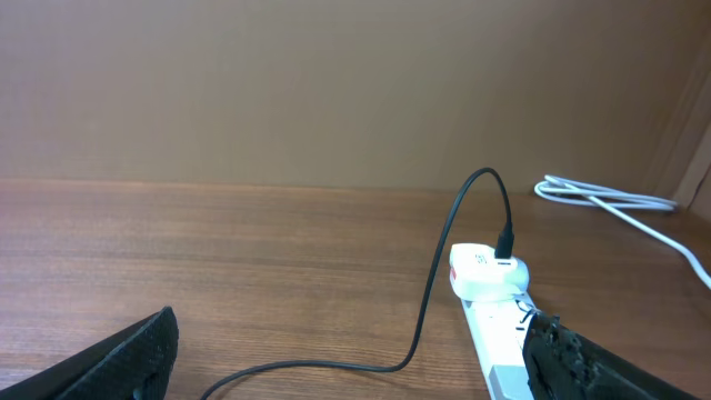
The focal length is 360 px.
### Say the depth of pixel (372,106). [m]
Estimated at 0.58 m.

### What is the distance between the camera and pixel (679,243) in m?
Pixel (679,243) sits about 0.49 m away.

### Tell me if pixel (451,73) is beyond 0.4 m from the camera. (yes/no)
Yes

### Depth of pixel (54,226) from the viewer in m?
Approximately 0.50 m.

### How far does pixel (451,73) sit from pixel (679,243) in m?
My estimate is 0.40 m.

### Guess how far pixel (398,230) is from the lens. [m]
I'd say 0.51 m.

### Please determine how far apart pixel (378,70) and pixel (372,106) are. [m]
roughly 0.06 m

